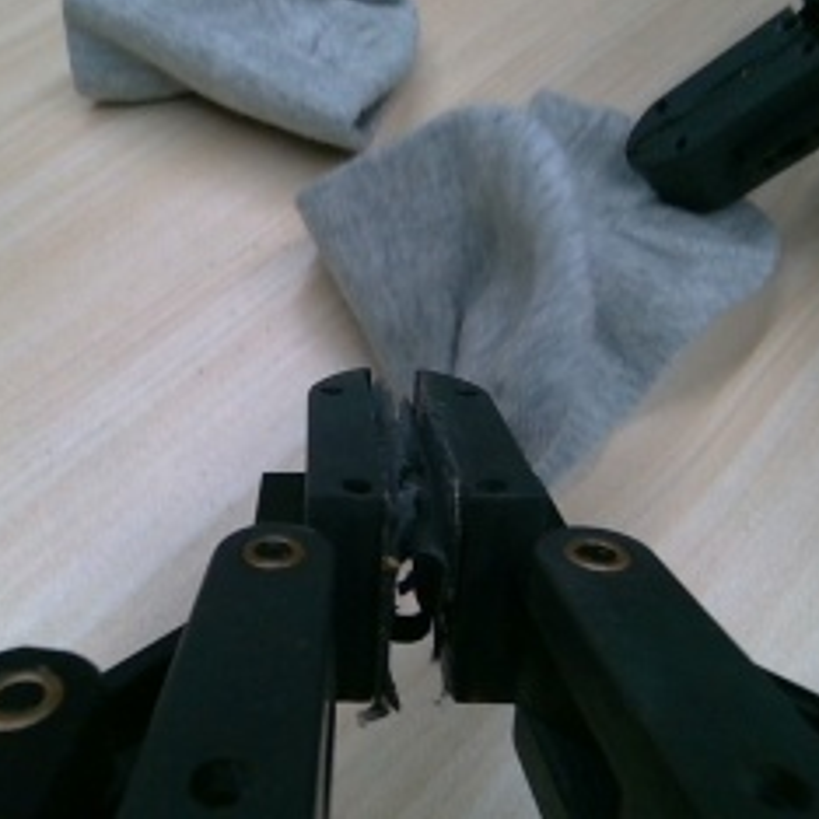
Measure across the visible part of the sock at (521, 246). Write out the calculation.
Actual size ≈ 6.7 cm
Edges: (413, 138), (653, 378)
Size in the image = √((653 − 413)² + (378 − 138)²) = 339 px
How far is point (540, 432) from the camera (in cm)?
12.6
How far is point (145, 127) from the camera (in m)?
0.197
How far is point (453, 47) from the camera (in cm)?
21.5
